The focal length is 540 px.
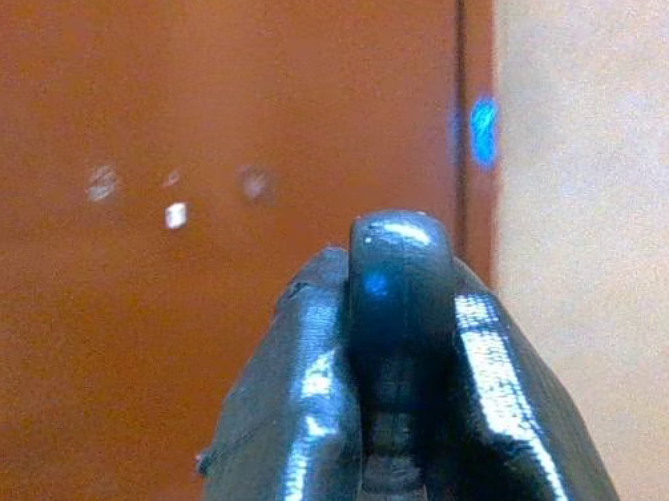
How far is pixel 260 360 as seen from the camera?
6.7 cm

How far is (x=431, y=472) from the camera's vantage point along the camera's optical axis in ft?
0.23

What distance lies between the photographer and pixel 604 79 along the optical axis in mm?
586

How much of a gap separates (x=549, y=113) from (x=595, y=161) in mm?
74

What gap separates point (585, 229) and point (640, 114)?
13.4 centimetres

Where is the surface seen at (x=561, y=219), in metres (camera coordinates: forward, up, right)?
(0.616, 0.035, 0.261)

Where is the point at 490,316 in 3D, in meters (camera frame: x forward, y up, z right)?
(0.072, -0.009, 0.021)

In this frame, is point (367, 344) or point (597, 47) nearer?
point (367, 344)

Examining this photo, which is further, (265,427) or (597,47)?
(597,47)

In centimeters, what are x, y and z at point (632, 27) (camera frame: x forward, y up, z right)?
(56.9, 23.9, 31.8)

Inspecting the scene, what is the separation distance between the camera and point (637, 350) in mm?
598

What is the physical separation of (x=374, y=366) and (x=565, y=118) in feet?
2.03

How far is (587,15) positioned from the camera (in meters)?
0.59

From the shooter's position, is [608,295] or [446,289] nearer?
[446,289]

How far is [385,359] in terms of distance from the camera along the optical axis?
6.7cm

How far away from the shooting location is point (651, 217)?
0.58 m

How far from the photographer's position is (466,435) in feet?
0.20

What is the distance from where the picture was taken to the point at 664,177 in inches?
22.49

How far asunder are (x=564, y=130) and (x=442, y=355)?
2.010 feet

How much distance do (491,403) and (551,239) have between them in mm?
609

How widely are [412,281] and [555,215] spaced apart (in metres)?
0.61
